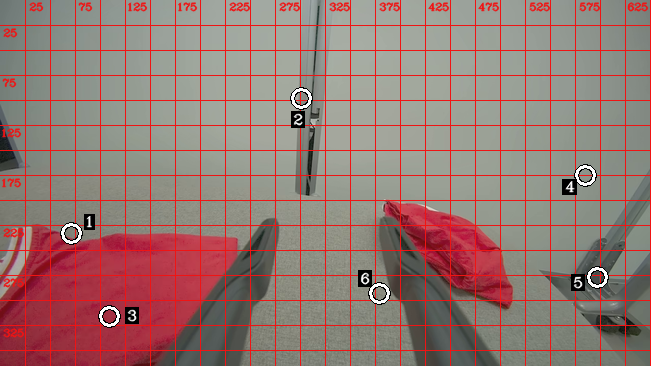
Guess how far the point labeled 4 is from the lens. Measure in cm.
71.3 centimetres
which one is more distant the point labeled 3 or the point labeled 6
The point labeled 6
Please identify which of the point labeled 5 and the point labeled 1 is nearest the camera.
The point labeled 1
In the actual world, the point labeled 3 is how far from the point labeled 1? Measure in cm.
20.3 centimetres
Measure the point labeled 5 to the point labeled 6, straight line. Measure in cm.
102.7 centimetres
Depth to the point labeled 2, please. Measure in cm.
69.6 centimetres
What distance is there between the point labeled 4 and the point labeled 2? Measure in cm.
86.4 centimetres
